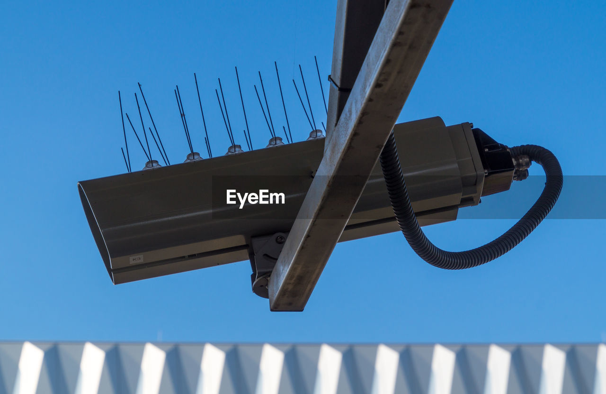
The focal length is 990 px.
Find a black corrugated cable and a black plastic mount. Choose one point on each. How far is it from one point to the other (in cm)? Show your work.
Black corrugated cable: pixel (482, 250), depth ~ 121.2 cm
Black plastic mount: pixel (264, 260), depth ~ 124.3 cm
Difference across the image ~ 26.9 cm
Depth difference = 124.3 - 121.2 = 3.1 cm
Distance = sqrt(difference across the image**2 + depth difference**2) = sqrt(26.9**2 + 3.1**2) = 27.1 cm
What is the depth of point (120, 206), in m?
1.276
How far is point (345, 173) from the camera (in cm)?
100.9
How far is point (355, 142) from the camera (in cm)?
97.2
